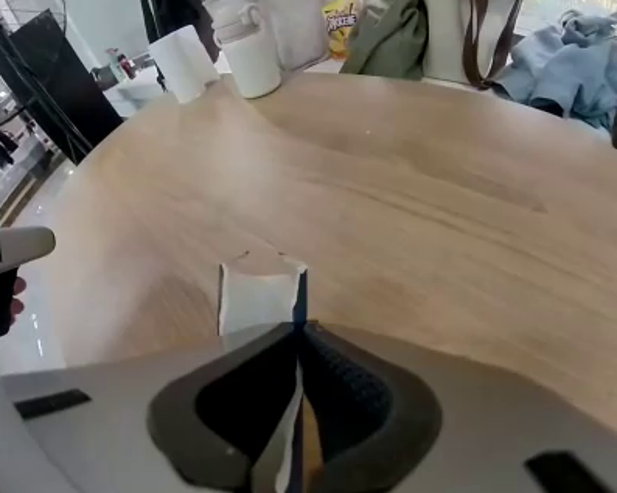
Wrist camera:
* **deeper of the spot at pixel [190, 339] and the spot at pixel [101, 290]:** The spot at pixel [101, 290]
* **the spot at pixel [247, 213] depth estimate:** 19.8 cm
* **the spot at pixel [165, 52] depth from viewpoint:** 29.1 cm
* **3D dist the spot at pixel [190, 339] to the spot at pixel [190, 103]:** 43.2 cm
* **the spot at pixel [303, 238] observed depth:** 17.5 cm
* **depth reading for the spot at pixel [364, 325]:** 13.7 cm
* **distance from camera to the spot at pixel [190, 103]:** 37.4 cm
* **d(the spot at pixel [364, 325], the spot at pixel [101, 290]):** 24.9 cm
